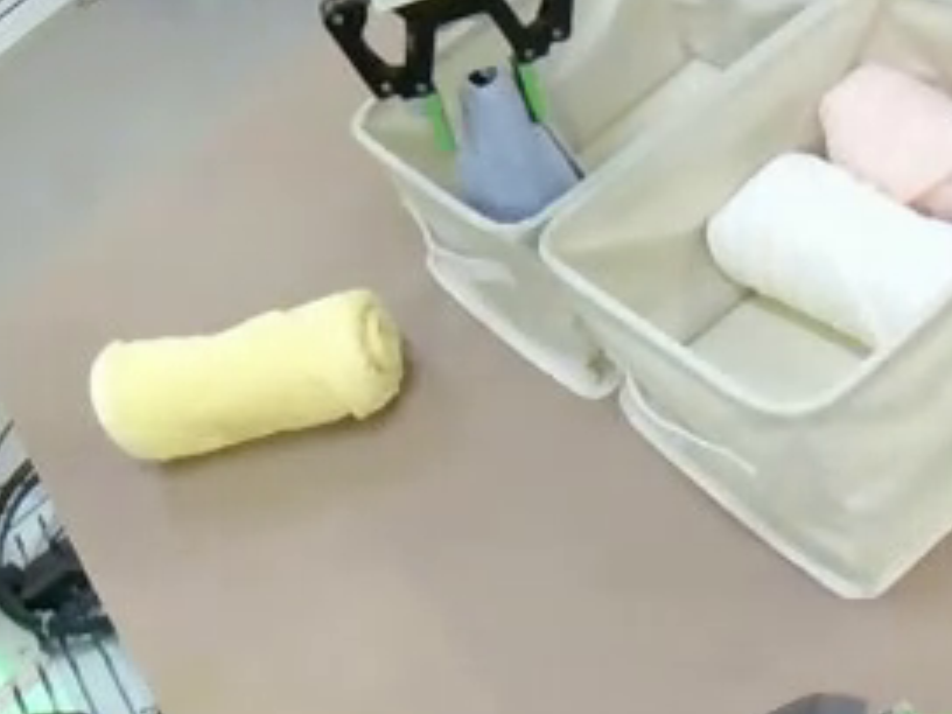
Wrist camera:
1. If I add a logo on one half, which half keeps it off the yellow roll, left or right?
Right.
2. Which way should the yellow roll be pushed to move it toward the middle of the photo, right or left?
Right.
